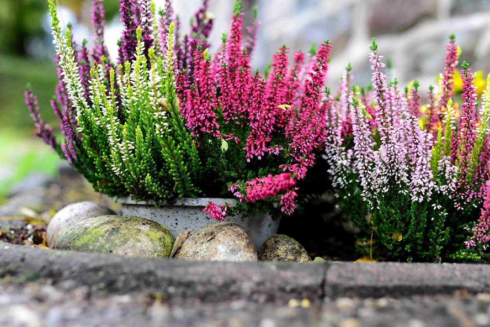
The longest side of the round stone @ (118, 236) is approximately 0.114 m.
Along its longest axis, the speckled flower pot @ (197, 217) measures 0.173 m.
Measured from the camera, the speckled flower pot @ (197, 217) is 0.747 m away.
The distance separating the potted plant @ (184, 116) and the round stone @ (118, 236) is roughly 0.141 m.
